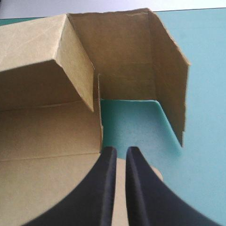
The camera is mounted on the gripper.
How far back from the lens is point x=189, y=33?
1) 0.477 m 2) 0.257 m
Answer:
1) 0.477 m
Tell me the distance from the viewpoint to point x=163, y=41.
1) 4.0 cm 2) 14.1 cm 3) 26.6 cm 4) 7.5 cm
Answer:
3) 26.6 cm
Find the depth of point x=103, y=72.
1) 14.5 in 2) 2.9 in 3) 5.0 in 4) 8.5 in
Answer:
1) 14.5 in
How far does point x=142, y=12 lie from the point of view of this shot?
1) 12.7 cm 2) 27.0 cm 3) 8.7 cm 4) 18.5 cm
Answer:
2) 27.0 cm
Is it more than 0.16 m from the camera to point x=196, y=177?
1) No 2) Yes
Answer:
2) Yes
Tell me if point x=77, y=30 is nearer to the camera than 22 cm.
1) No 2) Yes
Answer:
1) No
